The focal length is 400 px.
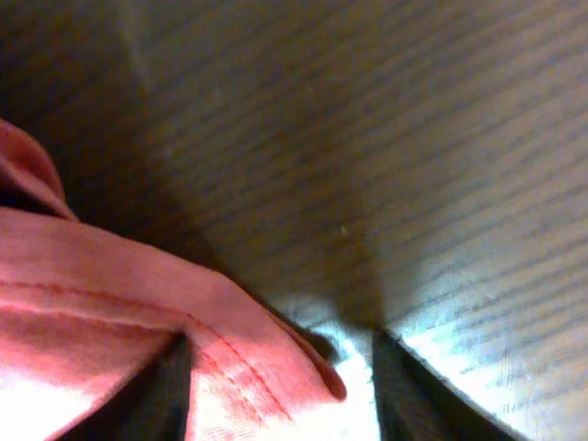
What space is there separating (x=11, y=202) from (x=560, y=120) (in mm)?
111

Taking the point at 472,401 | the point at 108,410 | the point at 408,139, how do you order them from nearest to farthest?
the point at 108,410 → the point at 408,139 → the point at 472,401

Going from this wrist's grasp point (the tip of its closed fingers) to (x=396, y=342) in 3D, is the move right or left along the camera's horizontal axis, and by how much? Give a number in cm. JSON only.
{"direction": "right", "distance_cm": 2.7}

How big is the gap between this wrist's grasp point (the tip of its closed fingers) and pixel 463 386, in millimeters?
47

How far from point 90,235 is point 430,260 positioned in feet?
0.240

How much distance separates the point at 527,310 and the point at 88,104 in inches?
4.18

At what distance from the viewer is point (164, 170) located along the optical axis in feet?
0.274

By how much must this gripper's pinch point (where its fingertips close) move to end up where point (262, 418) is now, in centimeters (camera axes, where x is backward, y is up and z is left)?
(-0.4, -1.5, 0.4)

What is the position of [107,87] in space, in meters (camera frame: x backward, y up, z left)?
(-0.078, 0.027, 0.037)

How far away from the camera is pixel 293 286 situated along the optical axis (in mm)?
92

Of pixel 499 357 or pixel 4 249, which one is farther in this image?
pixel 499 357

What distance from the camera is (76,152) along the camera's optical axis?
8.3cm

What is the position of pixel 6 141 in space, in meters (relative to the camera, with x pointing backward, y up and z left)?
(-0.077, 0.016, 0.058)

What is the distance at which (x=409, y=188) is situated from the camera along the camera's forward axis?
0.275 ft

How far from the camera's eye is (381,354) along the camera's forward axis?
84 mm

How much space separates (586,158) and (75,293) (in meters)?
0.106

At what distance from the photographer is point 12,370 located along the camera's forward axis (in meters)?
0.088

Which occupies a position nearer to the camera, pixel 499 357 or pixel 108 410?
pixel 108 410

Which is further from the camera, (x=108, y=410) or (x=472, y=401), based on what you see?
(x=472, y=401)

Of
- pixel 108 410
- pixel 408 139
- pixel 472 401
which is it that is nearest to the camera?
pixel 108 410

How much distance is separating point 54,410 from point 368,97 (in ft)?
0.341

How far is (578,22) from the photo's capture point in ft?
0.238

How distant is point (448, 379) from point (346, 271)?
0.040 m

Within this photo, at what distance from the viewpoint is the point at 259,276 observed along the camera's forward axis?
0.091 metres

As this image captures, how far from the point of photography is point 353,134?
8.0cm

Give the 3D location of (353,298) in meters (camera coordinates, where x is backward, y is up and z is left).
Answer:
(-0.093, -0.018, -0.014)
